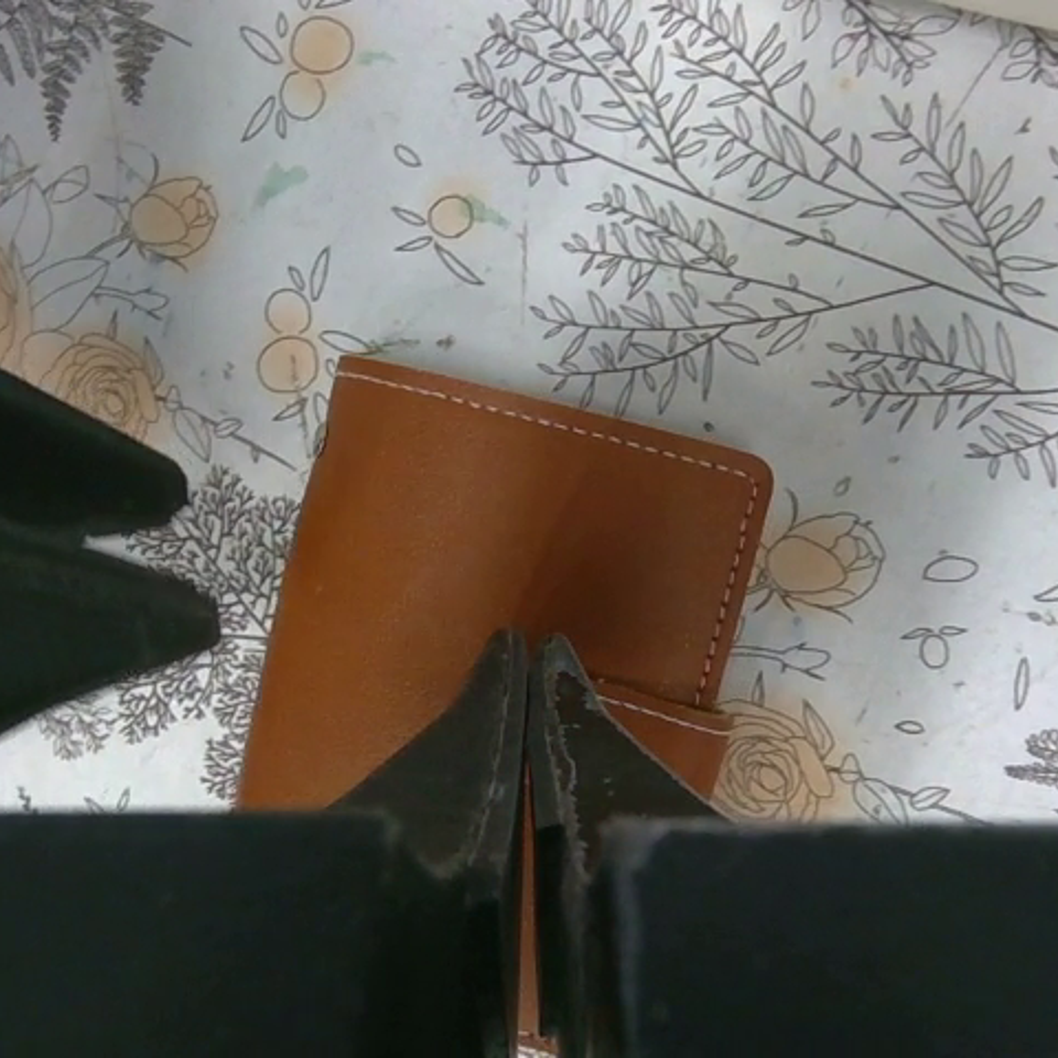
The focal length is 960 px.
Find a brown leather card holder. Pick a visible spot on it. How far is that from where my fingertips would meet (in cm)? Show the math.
Where the fingertips would meet: at (530, 657), depth ≈ 14.9 cm
Brown leather card holder: at (510, 512), depth ≈ 16.0 cm
Forward = object depth - fingertip depth = 16.0 - 14.9 = 1.1 cm
Right of the fingertips ≈ -0.3 cm
Down from the fingertips ≈ -2.3 cm
Distance = √(forward² + right² + down²) = √(1.1² + (-0.3)² + (-2.3)²) = 2.6 cm
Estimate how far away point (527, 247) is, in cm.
17.2
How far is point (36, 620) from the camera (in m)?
0.130
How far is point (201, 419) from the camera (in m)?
0.187
